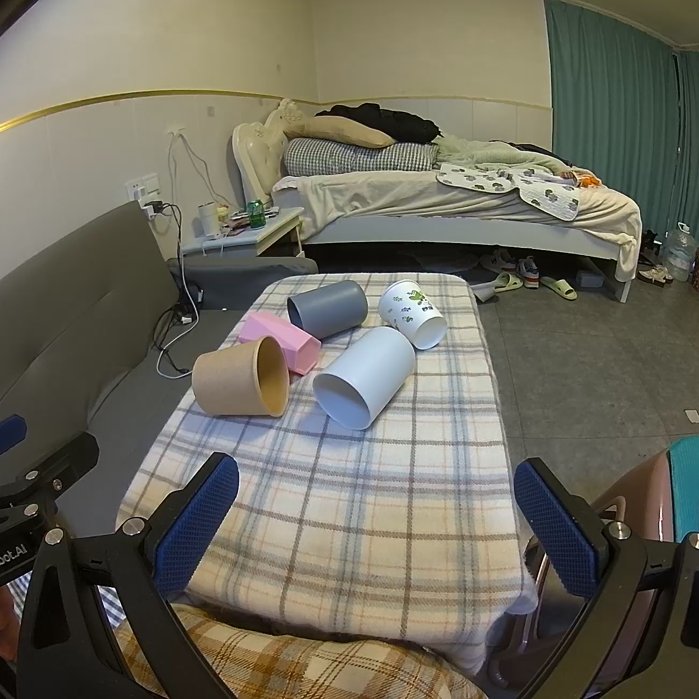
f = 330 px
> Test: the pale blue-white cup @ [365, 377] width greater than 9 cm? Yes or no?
no
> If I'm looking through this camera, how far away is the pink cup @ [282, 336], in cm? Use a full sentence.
The pink cup @ [282, 336] has a depth from the camera of 39.0 cm.
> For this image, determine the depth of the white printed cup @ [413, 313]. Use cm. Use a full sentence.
Seen from the camera, the white printed cup @ [413, 313] lies at a depth of 41.5 cm.
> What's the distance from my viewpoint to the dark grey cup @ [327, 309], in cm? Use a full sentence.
In camera coordinates, the dark grey cup @ [327, 309] has a depth of 44.0 cm.
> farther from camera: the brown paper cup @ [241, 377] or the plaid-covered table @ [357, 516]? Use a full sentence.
When the brown paper cup @ [241, 377] and the plaid-covered table @ [357, 516] are compared by camera distance, the farther is the brown paper cup.
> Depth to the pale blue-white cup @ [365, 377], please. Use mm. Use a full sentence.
The range from the camera to the pale blue-white cup @ [365, 377] is 307 mm.
